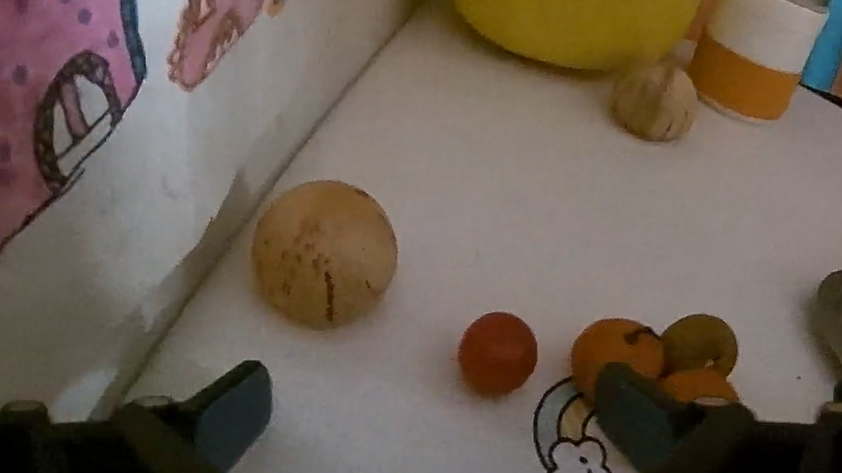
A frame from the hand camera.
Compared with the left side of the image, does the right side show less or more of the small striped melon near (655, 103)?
more
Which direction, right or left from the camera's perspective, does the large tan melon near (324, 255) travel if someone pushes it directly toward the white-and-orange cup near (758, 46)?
right
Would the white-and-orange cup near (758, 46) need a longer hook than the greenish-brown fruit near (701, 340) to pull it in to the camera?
yes
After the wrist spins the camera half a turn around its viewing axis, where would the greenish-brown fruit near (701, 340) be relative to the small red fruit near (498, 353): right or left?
left
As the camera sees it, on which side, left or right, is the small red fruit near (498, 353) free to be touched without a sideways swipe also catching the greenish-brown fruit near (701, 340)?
left
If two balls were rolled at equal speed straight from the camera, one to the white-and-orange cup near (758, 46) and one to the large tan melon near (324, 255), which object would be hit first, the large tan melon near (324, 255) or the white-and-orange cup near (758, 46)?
the large tan melon
